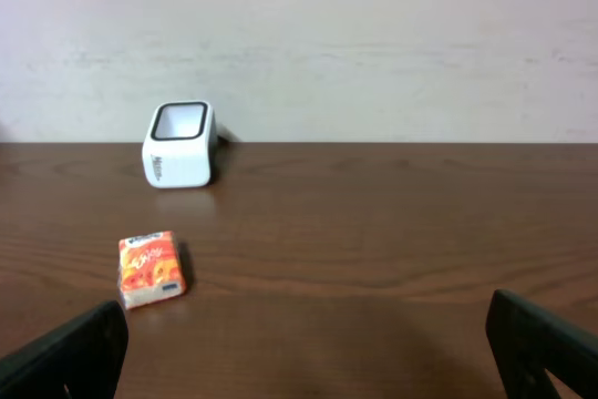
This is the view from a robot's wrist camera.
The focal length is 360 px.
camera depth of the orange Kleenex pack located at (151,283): 31 cm.
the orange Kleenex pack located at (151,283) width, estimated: 5 cm.
